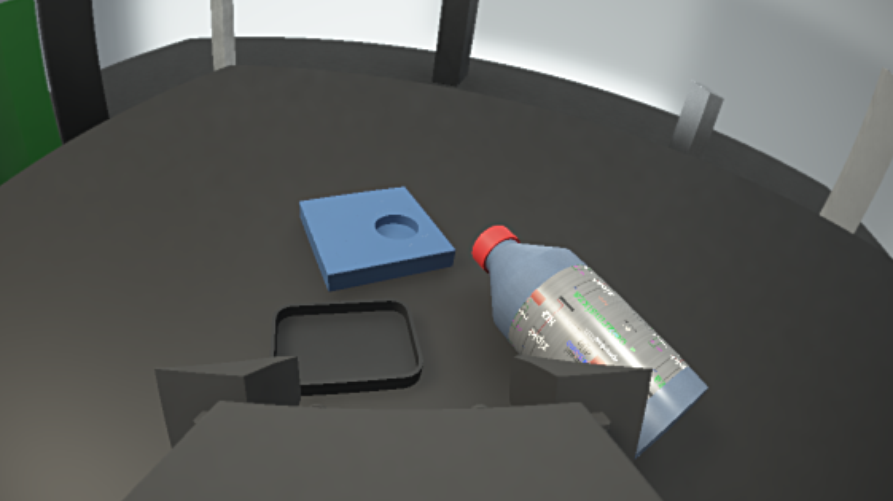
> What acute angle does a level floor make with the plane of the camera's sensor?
54°
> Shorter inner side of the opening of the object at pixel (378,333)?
55 millimetres
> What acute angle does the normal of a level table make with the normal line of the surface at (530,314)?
65°
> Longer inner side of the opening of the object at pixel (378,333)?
78 millimetres
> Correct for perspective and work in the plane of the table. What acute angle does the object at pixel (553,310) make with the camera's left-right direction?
59°
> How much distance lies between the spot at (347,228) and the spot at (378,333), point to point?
92 millimetres
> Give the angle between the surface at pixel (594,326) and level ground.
29°
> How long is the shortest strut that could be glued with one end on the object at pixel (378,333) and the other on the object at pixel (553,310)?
45 millimetres
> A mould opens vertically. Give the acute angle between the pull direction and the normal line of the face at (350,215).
0°
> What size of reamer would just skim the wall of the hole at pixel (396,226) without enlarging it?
33 millimetres
